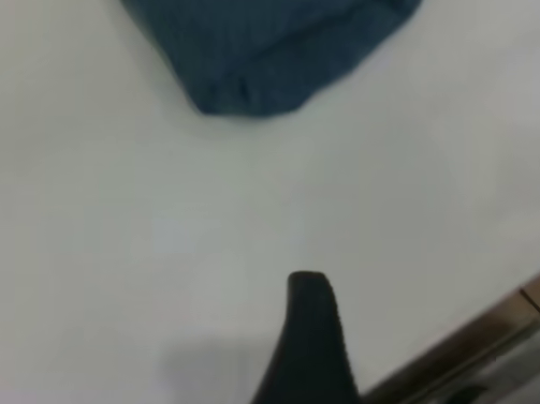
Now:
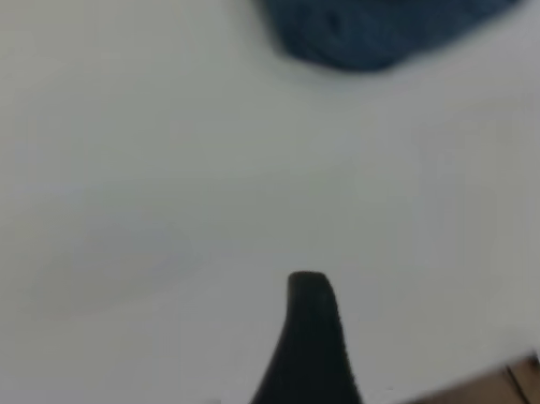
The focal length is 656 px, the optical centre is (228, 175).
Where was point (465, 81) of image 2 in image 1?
[371, 102]
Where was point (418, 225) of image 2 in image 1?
[346, 254]
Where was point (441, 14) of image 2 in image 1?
[339, 50]
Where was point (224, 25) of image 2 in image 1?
[140, 91]
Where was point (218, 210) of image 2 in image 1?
[169, 279]
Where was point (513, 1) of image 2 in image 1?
[406, 17]
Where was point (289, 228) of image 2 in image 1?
[235, 282]
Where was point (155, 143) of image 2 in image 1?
[99, 227]
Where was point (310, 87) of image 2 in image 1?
[231, 138]
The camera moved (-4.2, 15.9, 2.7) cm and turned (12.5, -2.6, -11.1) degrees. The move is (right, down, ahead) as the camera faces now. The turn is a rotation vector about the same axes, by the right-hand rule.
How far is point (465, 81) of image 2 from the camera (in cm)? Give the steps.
Match in image 1: (371, 102)
Lens distortion: small
Corrected for the turn = (371, 102) rotated by (-12.5, 2.6, 11.1) degrees = (401, 277)
Parallax in y = 277 - 81 = 196 px
Pixels from centre = 277 - 175 = 102 px
Depth = (focal length * move down - pixels from centre * move ahead) / parallax = (656 * 15.9 - 102 * 2.7) / 196 = (10430.4 - 275.4) / 196 = 10155 / 196 = 51.8 cm
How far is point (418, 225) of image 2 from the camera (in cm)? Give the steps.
Match in image 1: (346, 254)
Lens distortion: small
Corrected for the turn = (346, 254) rotated by (-12.5, 2.6, 11.1) degrees = (351, 432)
Parallax in y = 432 - 225 = 207 px
Pixels from centre = 432 - 175 = 257 px
Depth = (focal length * move down - pixels from centre * move ahead) / parallax = (656 * 15.9 - 257 * 2.7) / 207 = (10430.4 - 693.9) / 207 = 9736.5 / 207 = 47.0 cm
